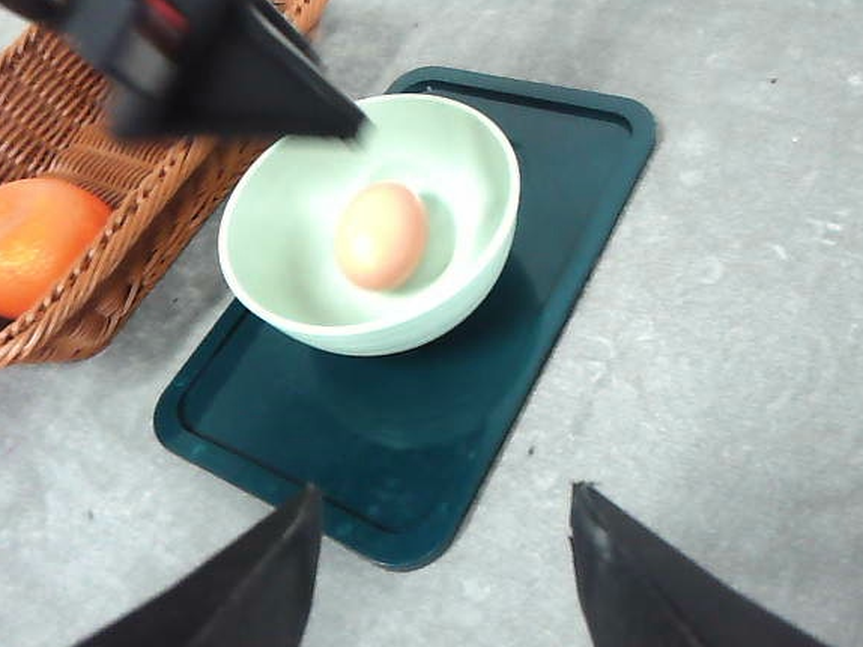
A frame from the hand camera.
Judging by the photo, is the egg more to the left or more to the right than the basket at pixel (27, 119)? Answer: Right.
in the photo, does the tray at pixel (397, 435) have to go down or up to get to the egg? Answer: Up.
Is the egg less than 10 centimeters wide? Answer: Yes.
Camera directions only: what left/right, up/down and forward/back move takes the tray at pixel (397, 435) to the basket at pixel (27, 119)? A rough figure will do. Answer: 24 centimeters to the left / 18 centimeters up / 12 centimeters forward.
